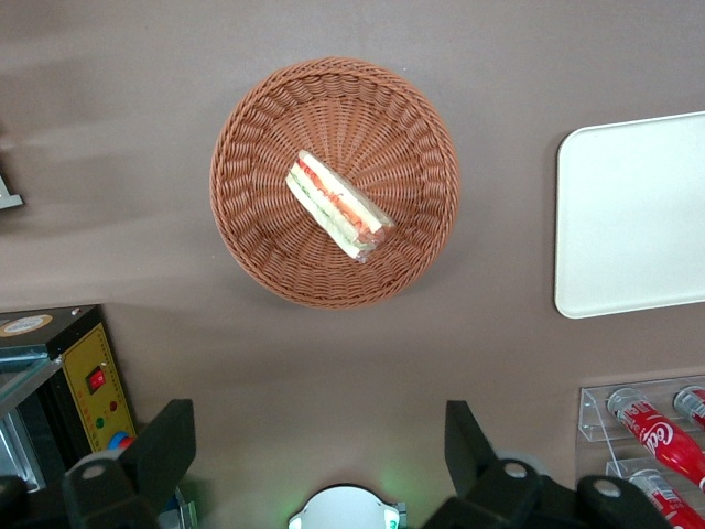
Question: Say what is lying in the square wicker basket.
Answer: The basket is round; it holds a wrapped sandwich.

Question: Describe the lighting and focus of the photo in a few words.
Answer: Soft indoor light, mostly sharp

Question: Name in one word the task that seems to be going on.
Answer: Picking

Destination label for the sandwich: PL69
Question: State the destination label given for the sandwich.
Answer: The sandwich should go to PL69.

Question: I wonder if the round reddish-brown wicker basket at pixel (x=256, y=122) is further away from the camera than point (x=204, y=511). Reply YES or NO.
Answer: NO

